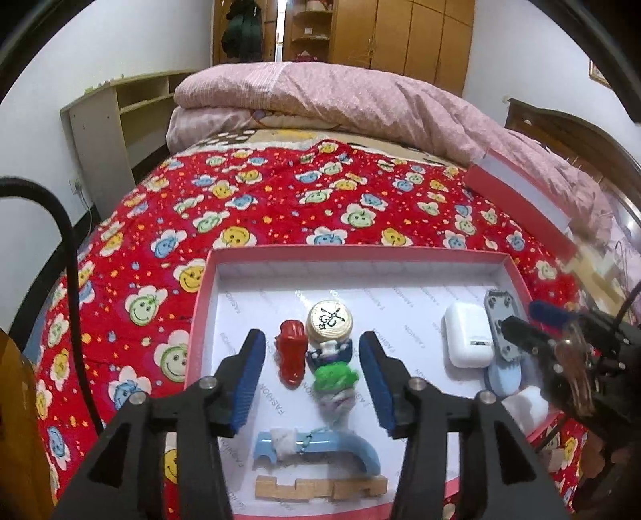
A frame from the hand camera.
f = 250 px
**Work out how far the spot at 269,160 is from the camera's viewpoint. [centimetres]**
about 37.3 centimeters

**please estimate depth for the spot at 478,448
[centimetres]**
about 4.6 centimeters

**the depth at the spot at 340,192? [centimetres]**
about 29.5 centimeters

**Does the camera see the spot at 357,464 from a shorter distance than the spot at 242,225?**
yes

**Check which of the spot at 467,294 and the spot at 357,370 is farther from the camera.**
the spot at 467,294

